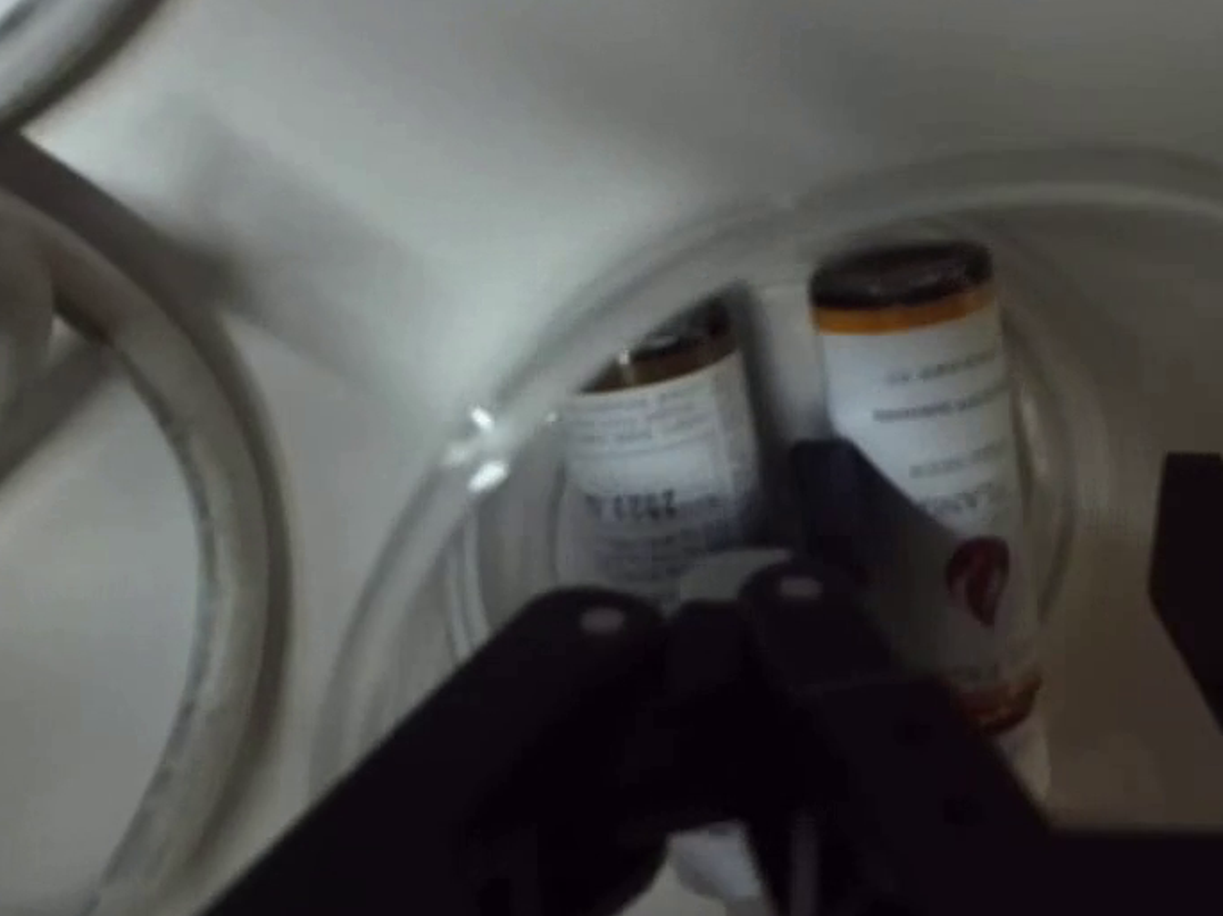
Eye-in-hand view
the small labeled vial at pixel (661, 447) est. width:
24 millimeters
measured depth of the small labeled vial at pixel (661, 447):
162 millimeters
